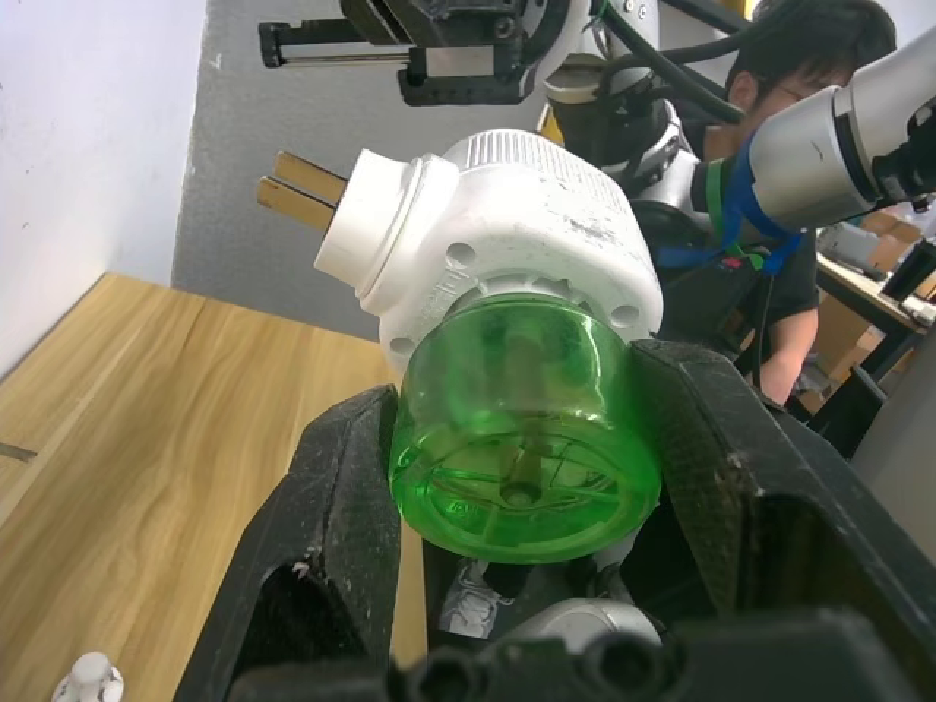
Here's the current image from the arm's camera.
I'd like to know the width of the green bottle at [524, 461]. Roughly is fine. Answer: 0.04 metres.
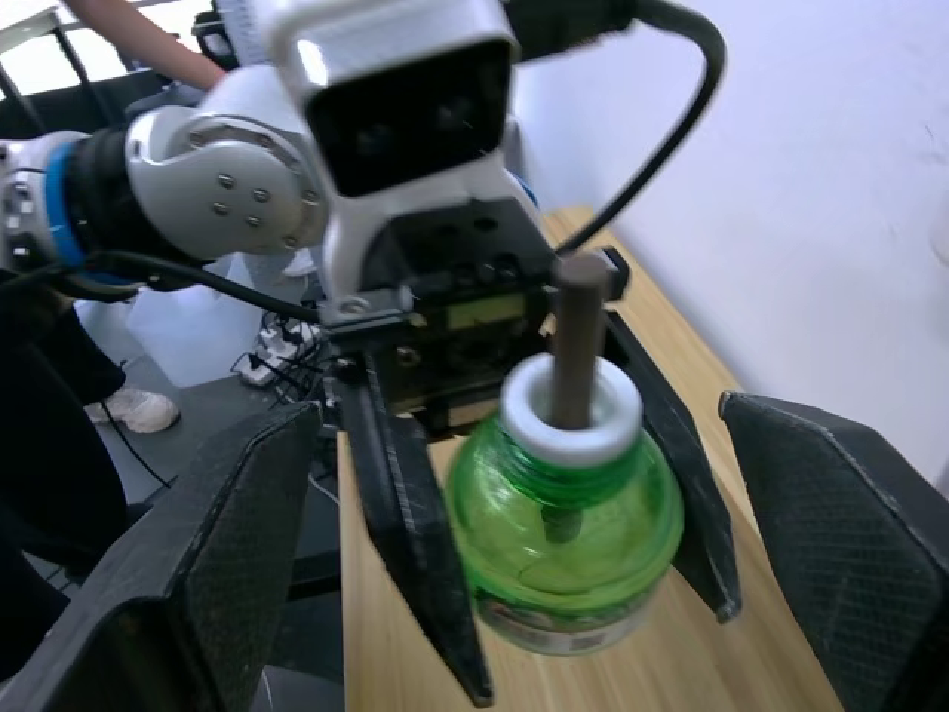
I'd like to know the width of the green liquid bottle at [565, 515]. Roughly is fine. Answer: 0.04 metres.
